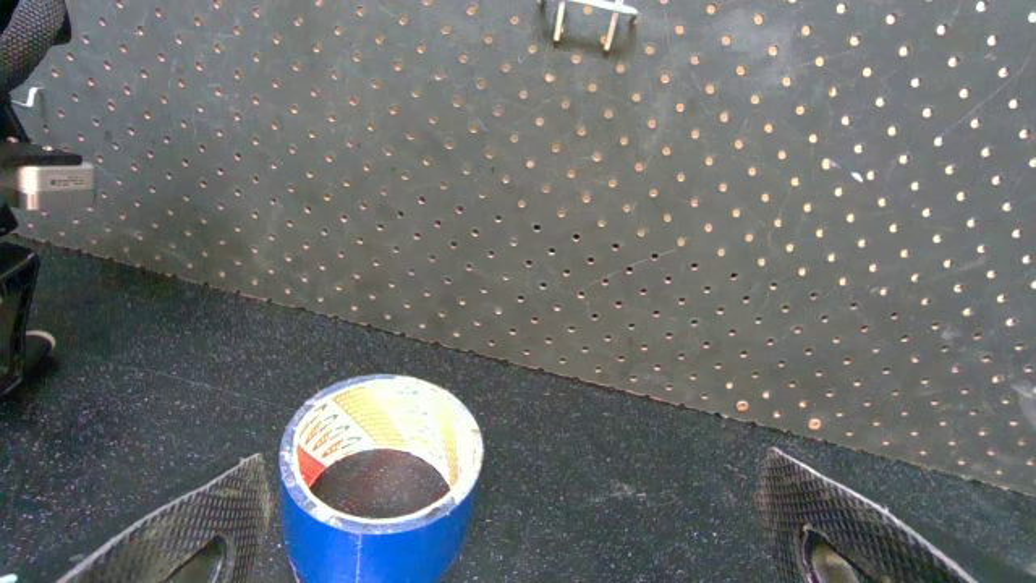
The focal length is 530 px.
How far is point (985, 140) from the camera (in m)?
0.28
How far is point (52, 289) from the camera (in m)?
0.36
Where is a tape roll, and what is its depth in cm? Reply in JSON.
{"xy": [382, 412], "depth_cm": 27.4}
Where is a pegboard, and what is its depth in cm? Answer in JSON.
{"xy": [703, 217], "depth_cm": 31.8}
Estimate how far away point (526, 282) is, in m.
0.35
